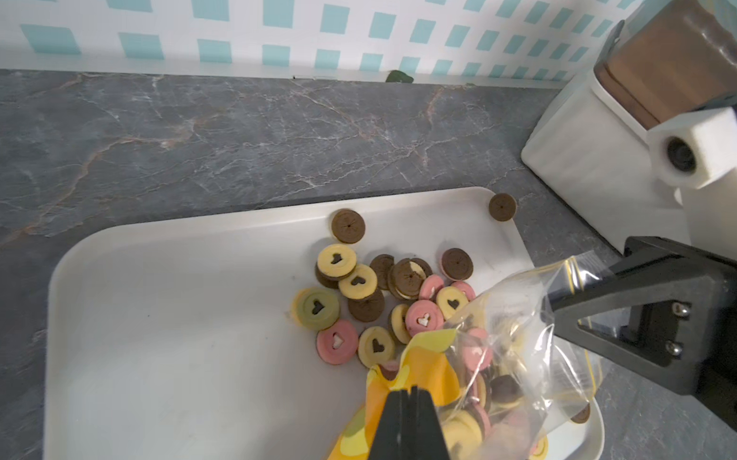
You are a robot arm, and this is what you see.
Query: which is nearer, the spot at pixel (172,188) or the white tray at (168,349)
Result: the white tray at (168,349)
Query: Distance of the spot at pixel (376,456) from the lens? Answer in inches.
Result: 2.7 in
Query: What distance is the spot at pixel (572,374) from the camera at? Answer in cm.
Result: 16.1 cm
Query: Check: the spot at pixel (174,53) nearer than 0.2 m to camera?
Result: no
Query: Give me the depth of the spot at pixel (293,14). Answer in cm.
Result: 34.7 cm
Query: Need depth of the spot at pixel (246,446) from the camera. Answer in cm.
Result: 21.0 cm
